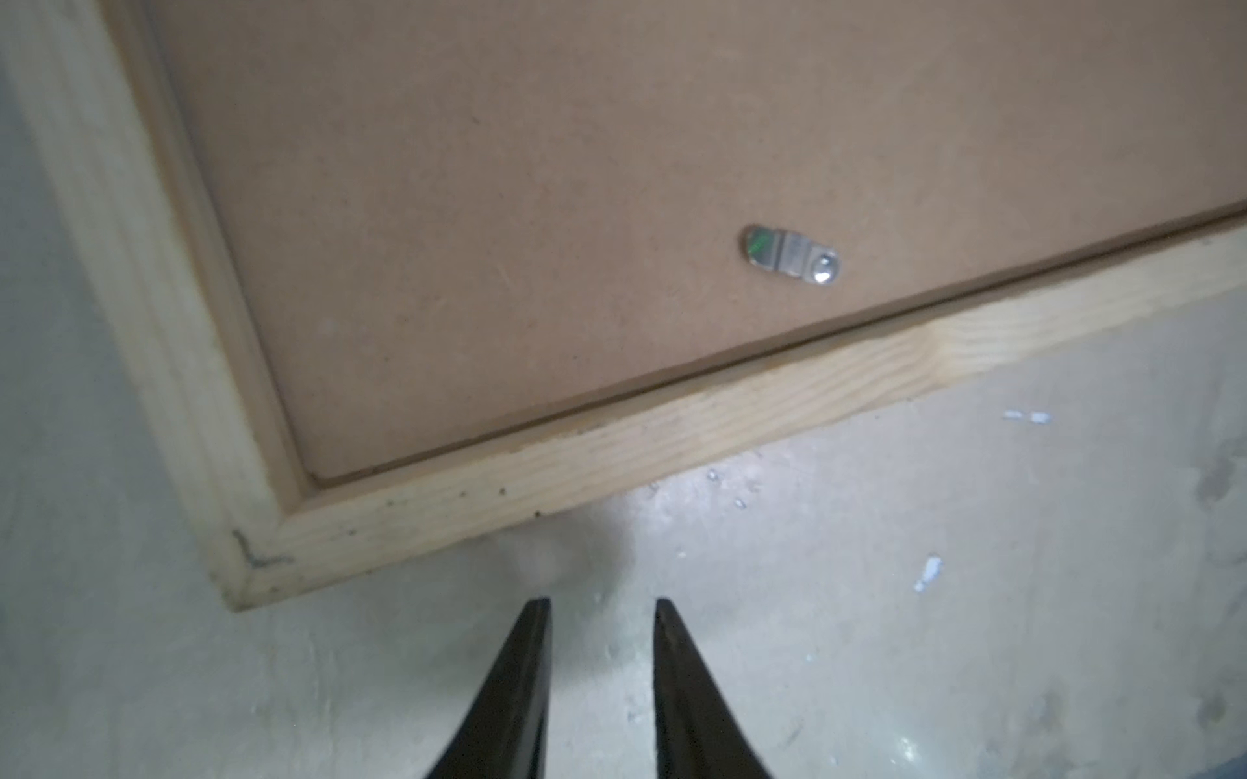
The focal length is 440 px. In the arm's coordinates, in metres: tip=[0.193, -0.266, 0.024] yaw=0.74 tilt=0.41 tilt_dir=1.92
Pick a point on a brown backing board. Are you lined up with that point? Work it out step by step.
Brown backing board: at (540, 235)
Going straight down, the gripper lands at: (588, 592)
Offset right in the image ≈ -0.011 m
Offset up in the image ≈ 0.079 m
Image right, in the arm's axes = (cos(yaw), sin(yaw)) = (cos(0.74), sin(0.74)) = (0.738, 0.674)
Image up, in the arm's axes = (-sin(yaw), cos(yaw)) = (-0.674, 0.738)
Move = offset right × image right + offset up × image up = -0.011 × (0.738, 0.674) + 0.079 × (-0.674, 0.738) = (-0.061, 0.051) m
New position = tip + move = (0.193, -0.266) + (-0.061, 0.051) = (0.132, -0.215) m
Length of the move = √((-0.061)² + 0.051²) = 0.080 m
Lined up (within 0.02 m)? 0.080 ≥ 0.02, so no
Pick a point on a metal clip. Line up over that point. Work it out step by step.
Metal clip: at (793, 255)
Going straight down, the gripper lands at: (588, 592)
Offset right in the image ≈ 0.048 m
Offset up in the image ≈ 0.076 m
Image right, in the arm's axes = (cos(yaw), sin(yaw)) = (cos(0.74), sin(0.74)) = (0.738, 0.674)
Image up, in the arm's axes = (-sin(yaw), cos(yaw)) = (-0.674, 0.738)
Move = offset right × image right + offset up × image up = 0.048 × (0.738, 0.674) + 0.076 × (-0.674, 0.738) = (-0.016, 0.088) m
New position = tip + move = (0.193, -0.266) + (-0.016, 0.088) = (0.177, -0.178) m
Length of the move = √((-0.016)² + 0.088²) = 0.089 m
Lined up before the move (within 0.02 m)? 0.089 ≥ 0.02, so no
